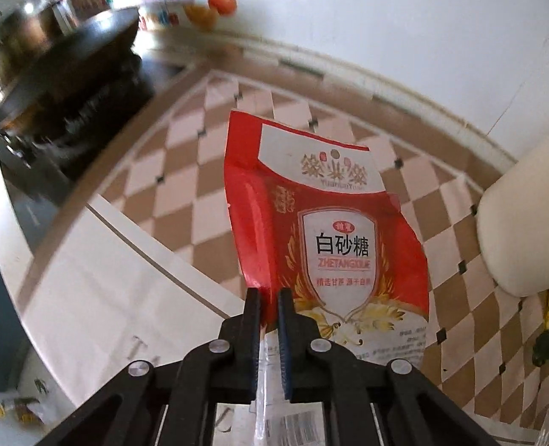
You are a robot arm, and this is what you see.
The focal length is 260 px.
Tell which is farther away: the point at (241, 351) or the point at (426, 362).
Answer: The point at (426, 362), it's more distant.
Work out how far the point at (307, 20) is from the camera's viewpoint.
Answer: That's 0.290 meters.
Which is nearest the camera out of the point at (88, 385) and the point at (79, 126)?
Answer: It looks like the point at (88, 385) is nearer.
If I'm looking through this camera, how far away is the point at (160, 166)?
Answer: 0.322 meters, roughly.
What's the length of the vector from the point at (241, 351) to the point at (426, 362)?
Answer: Looks like 0.237 meters.
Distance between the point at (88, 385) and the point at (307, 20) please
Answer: Roughly 0.570 meters in a straight line.
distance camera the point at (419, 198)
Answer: 0.286 meters from the camera.
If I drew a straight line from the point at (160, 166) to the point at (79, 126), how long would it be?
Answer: That's roughly 0.181 meters.
